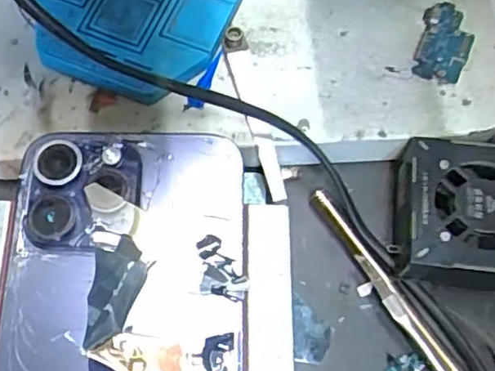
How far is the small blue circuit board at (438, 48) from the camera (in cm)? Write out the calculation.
Edges: (454, 5), (436, 81)
True size ≈ 3.5 cm
Size in pixels = √((454 - 436)² + (81 - 5)²) = 78 px
Focal length ≈ 590 px
Depth = focal length · true size / size in pixels = 590 · 3.5 / 78 = 26.5 cm
